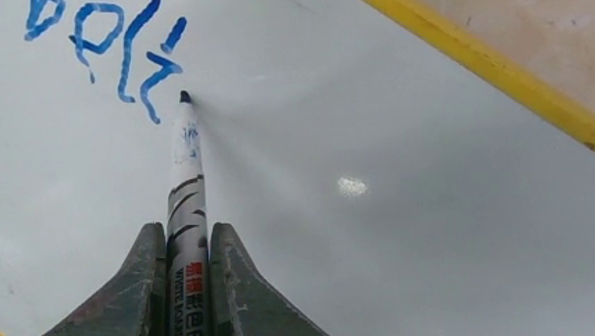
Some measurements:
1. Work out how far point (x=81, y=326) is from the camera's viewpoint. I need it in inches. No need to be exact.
3 inches.
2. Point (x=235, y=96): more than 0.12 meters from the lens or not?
Yes.
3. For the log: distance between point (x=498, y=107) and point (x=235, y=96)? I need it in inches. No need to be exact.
3 inches.
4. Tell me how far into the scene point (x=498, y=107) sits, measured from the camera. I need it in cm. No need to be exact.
16 centimeters.
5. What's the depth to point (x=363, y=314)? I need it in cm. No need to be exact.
21 centimeters.
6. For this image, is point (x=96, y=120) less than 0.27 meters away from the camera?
Yes.
